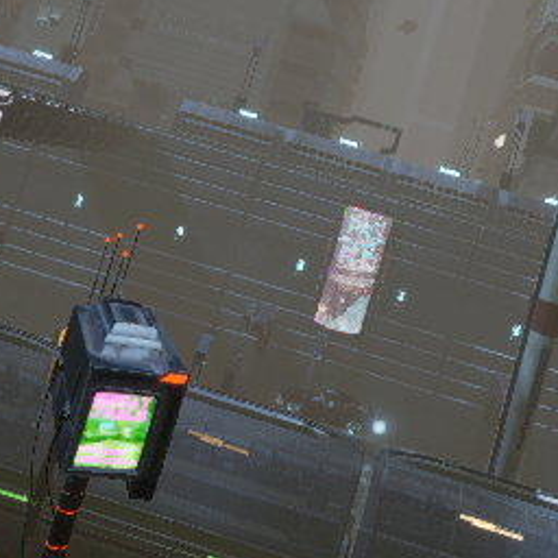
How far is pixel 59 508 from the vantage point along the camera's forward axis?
1025 cm

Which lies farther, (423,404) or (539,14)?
(539,14)

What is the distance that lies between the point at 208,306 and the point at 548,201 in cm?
1905

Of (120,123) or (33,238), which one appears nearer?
(120,123)

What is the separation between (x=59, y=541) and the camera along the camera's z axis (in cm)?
1028

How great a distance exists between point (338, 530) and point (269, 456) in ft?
9.36

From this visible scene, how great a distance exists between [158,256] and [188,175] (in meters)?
4.49

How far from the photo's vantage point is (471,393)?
3641cm

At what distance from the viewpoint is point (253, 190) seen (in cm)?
3749

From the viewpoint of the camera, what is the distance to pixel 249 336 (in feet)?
125

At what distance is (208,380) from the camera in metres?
38.9

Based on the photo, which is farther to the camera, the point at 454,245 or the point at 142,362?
the point at 454,245

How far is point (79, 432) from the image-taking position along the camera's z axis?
8740mm

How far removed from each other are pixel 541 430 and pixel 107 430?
3171 centimetres

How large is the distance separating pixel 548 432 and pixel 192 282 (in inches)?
781

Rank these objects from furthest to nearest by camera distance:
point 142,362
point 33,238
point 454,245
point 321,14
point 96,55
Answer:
point 96,55
point 321,14
point 33,238
point 454,245
point 142,362

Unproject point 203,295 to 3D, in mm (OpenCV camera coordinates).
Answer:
(-3659, 505, 38256)

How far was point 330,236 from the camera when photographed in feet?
121

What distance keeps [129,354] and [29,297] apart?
3282 cm

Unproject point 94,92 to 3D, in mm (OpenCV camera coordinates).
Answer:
(-13552, -14265, 53099)

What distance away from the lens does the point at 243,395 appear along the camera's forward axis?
38.2 m

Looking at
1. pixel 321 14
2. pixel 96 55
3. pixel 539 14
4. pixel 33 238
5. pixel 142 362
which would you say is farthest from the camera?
pixel 539 14

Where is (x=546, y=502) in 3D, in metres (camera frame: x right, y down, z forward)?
(7.55, 6.06, 20.15)
